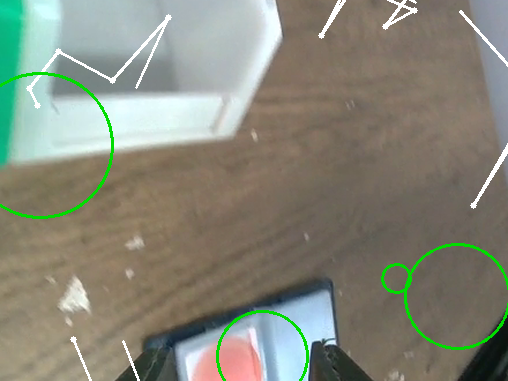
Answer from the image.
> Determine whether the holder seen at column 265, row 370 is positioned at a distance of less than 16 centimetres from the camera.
no
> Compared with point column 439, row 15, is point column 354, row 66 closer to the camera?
yes
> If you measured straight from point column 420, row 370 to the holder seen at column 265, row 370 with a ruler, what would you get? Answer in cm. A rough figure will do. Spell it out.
twenty-two centimetres
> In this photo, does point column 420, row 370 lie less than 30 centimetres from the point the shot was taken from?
no
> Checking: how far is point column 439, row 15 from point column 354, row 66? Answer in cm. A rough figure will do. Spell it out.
twenty-one centimetres
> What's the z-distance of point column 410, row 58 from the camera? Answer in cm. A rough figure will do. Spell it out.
forty-eight centimetres
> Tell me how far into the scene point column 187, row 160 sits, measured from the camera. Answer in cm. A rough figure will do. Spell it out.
twenty-seven centimetres
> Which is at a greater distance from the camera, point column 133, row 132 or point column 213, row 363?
point column 213, row 363
